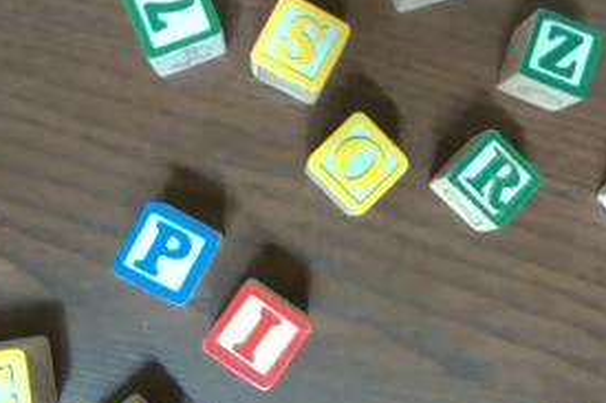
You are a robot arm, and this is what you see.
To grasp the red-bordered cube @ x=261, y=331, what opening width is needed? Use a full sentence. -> The red-bordered cube @ x=261, y=331 is roughly 0.030 meters across.
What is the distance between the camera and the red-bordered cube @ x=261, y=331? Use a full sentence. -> From the lens, the red-bordered cube @ x=261, y=331 is about 0.267 meters away.
